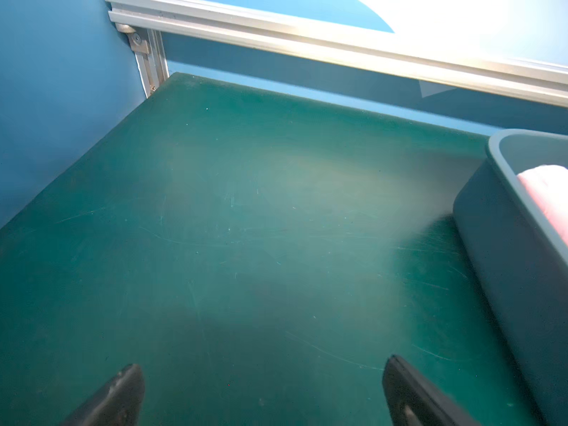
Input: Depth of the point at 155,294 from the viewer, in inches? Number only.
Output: 6.1
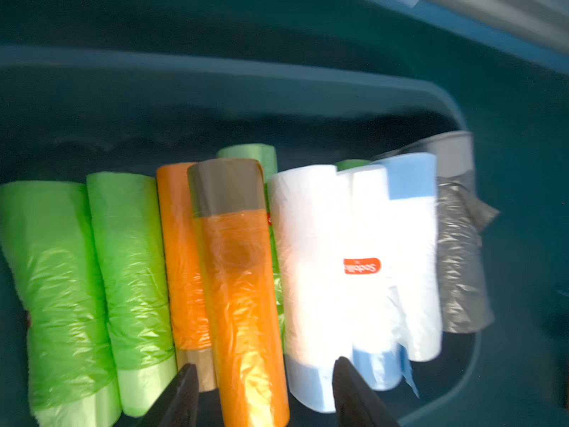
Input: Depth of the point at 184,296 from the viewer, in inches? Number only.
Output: 5.8
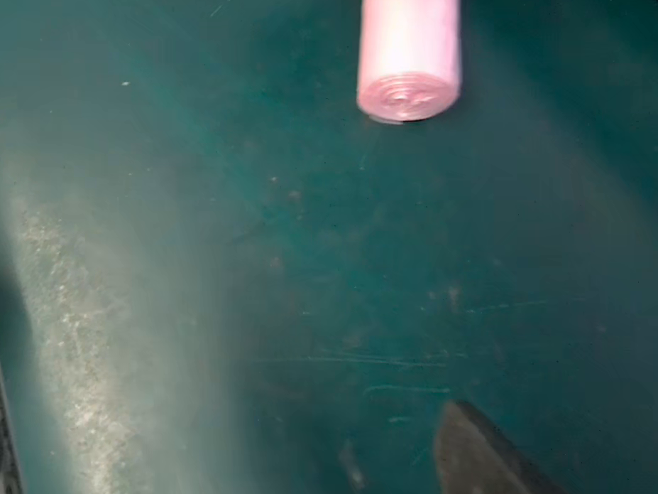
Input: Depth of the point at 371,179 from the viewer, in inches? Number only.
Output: 9.3
